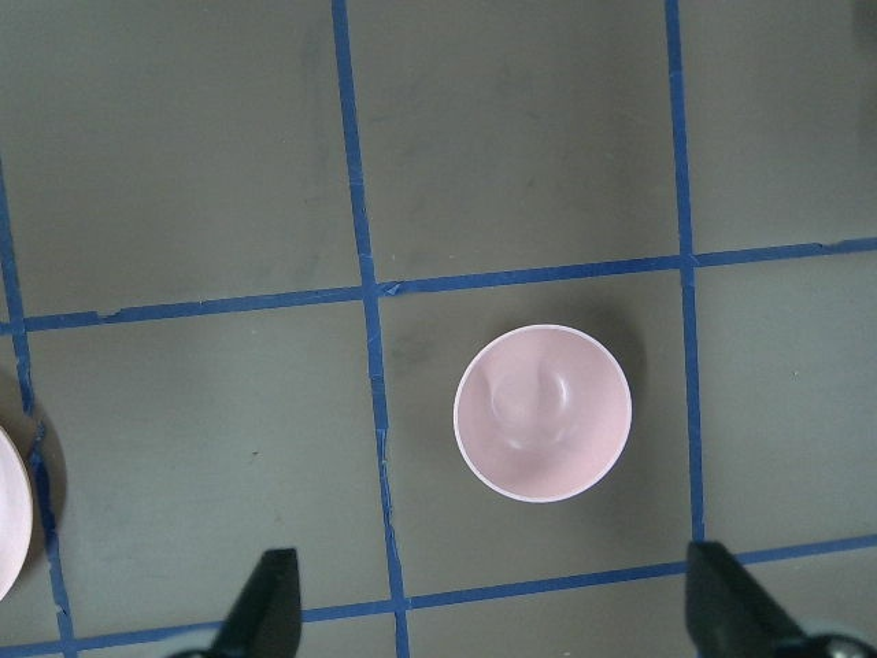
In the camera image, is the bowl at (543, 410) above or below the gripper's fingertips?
Above.
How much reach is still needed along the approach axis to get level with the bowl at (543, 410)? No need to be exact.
Approx. 31 cm.
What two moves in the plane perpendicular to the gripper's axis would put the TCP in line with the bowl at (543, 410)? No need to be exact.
6 cm right, 3 cm down.
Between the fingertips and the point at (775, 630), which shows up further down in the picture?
The point at (775, 630).
